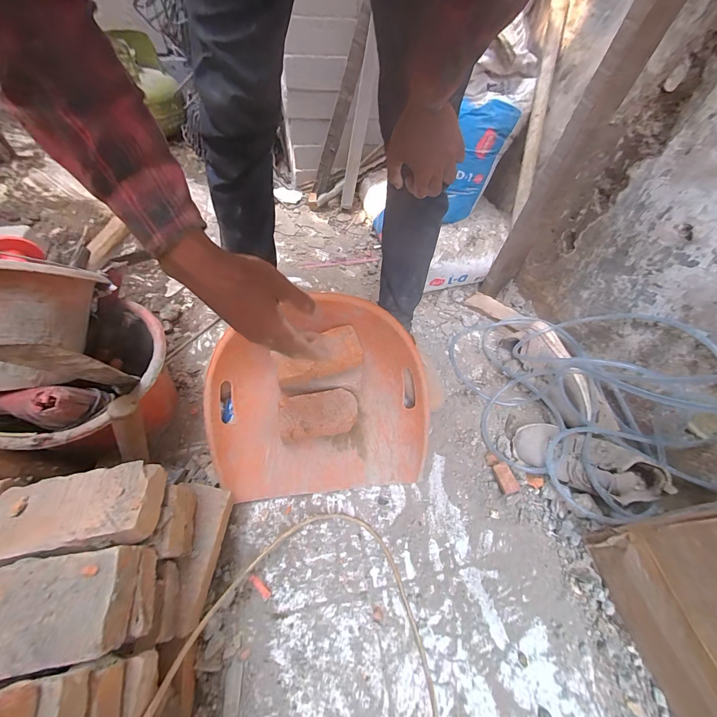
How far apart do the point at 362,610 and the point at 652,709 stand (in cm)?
46.8

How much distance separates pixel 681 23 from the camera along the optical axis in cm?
54.4

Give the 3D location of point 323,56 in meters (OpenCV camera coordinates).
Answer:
(-0.100, -0.871, 0.920)

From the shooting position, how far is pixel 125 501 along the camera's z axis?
372mm

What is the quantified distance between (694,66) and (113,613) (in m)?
1.10

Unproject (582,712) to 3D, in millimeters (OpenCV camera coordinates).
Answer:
(347, 549, 496)

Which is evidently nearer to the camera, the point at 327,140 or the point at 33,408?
the point at 33,408

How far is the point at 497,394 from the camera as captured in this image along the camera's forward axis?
0.77 metres

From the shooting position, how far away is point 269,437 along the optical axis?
66.4cm

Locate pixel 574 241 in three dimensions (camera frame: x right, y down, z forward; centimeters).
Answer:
(53.5, -29.0, 79.3)

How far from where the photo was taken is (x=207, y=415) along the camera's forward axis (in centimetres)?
62.0

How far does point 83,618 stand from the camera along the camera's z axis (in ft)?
0.96

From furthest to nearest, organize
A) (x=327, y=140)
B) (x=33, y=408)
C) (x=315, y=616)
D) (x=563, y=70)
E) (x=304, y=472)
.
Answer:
(x=327, y=140)
(x=563, y=70)
(x=304, y=472)
(x=315, y=616)
(x=33, y=408)

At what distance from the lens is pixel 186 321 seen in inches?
32.71

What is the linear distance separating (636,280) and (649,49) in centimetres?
38.4

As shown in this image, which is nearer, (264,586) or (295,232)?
(264,586)

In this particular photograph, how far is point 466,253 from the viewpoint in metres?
0.89

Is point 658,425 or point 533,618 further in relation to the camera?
point 658,425

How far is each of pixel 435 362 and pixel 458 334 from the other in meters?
0.13

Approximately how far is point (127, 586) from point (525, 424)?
2.425 feet

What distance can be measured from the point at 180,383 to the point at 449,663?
72.3 cm

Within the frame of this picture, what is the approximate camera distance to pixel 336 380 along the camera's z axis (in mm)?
685

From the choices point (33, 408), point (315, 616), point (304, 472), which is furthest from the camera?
point (304, 472)
